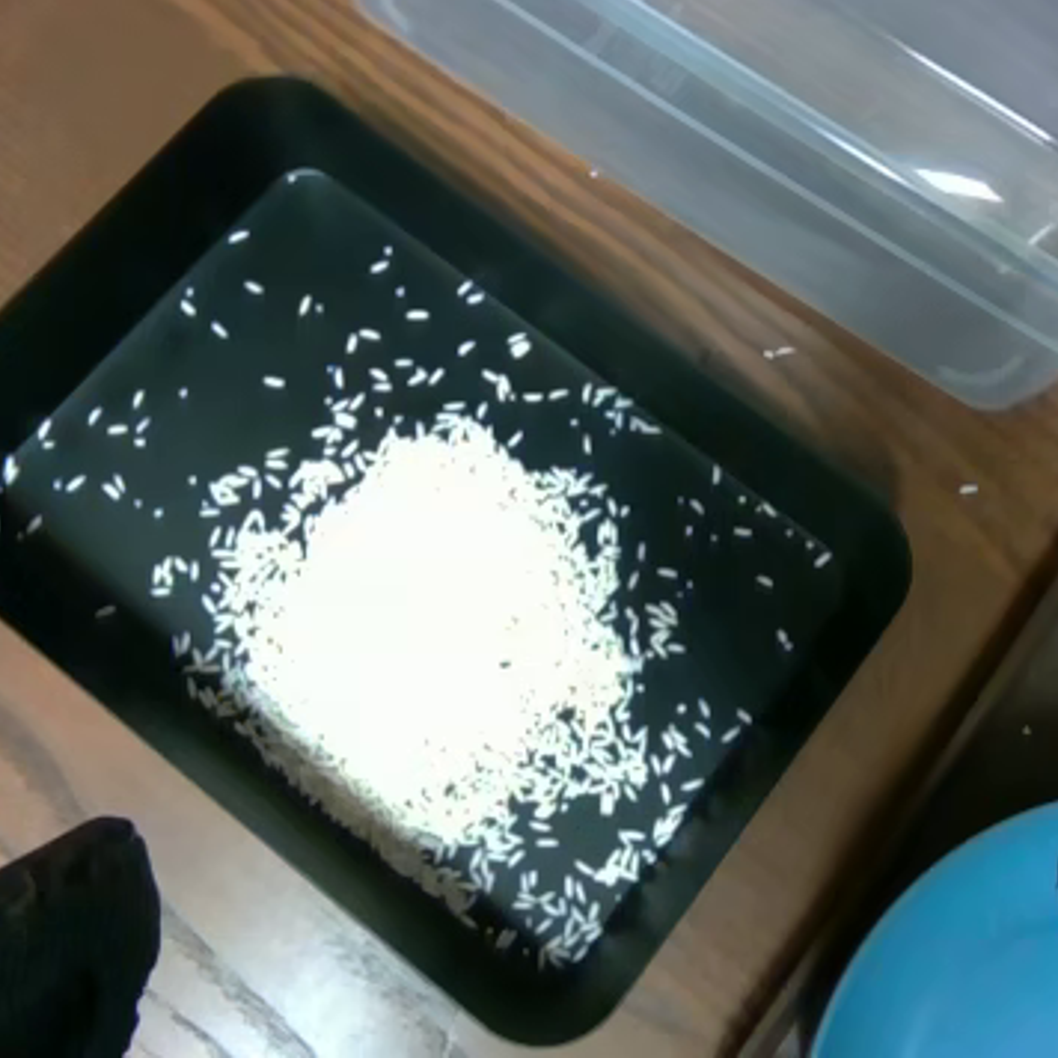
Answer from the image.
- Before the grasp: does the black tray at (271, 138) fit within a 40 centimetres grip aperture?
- Yes
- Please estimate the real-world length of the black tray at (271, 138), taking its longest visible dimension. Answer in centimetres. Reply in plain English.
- Somewhere around 27.7 centimetres.
